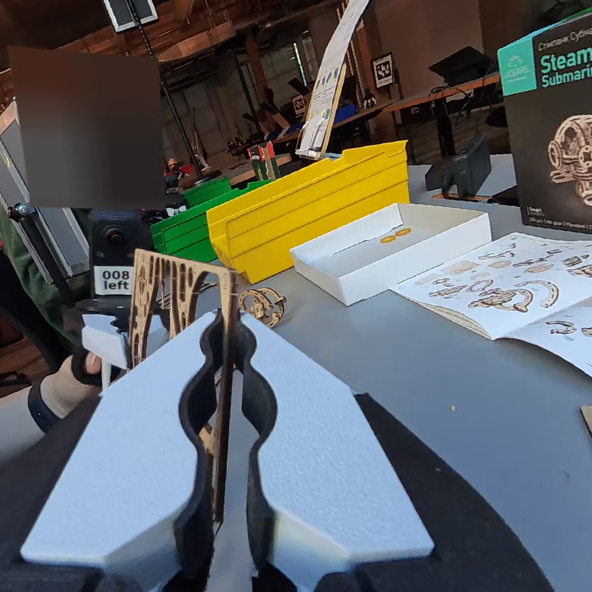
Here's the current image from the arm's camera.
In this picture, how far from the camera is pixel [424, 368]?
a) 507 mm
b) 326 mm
b

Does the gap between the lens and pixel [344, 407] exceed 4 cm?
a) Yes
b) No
a

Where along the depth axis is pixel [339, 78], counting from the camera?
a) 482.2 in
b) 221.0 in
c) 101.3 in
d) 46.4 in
d

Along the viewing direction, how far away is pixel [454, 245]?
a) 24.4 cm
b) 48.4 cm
b

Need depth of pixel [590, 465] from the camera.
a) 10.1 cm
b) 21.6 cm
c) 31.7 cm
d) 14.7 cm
b

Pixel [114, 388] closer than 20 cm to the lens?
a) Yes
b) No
a

